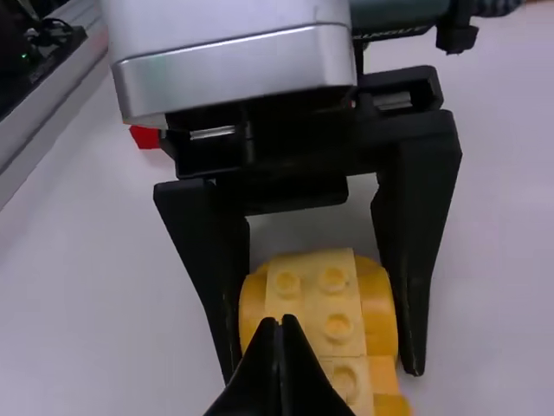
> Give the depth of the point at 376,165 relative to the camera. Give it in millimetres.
Depth: 115 mm.
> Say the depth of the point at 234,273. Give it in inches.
I'd say 4.7 in.
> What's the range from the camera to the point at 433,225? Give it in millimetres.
Maybe 105 mm.
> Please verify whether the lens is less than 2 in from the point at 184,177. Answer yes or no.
no
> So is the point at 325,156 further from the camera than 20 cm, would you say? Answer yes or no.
no
